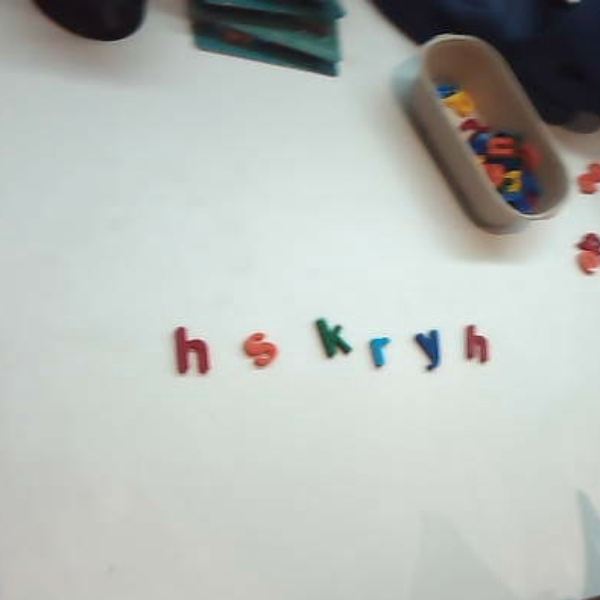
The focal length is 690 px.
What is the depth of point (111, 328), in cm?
44.8
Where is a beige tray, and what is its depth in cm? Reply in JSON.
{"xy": [465, 61], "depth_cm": 66.9}
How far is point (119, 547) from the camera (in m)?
0.408
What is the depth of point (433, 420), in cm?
55.1
